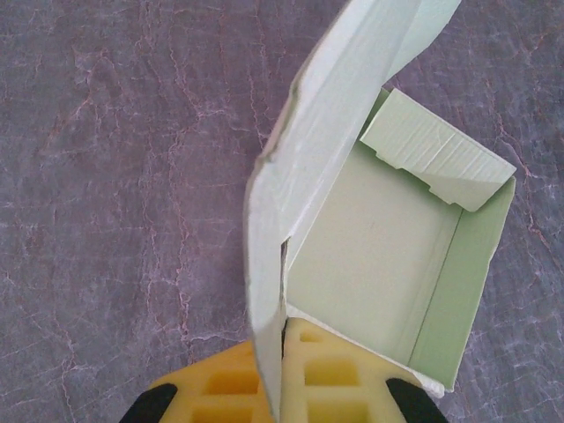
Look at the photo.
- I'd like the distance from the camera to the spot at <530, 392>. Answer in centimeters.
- Its depth is about 23.0 centimeters.
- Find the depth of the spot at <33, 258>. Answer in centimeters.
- It's roughly 19.4 centimeters from the lens.
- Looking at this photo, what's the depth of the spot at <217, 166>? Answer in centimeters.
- That's 23.1 centimeters.
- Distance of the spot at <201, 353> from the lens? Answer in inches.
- 7.8 inches.
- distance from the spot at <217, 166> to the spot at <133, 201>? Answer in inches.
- Looks like 2.2 inches.
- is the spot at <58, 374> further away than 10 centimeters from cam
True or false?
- true
